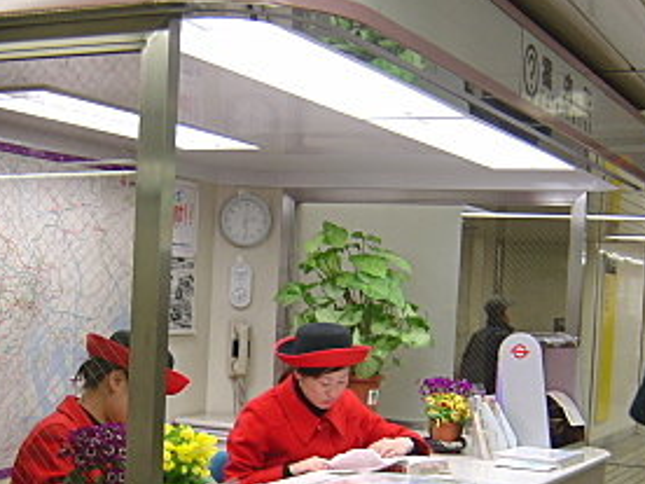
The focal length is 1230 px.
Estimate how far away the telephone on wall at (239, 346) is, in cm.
833.6
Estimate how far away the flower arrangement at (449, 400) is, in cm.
522.3
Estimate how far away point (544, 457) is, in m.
5.002
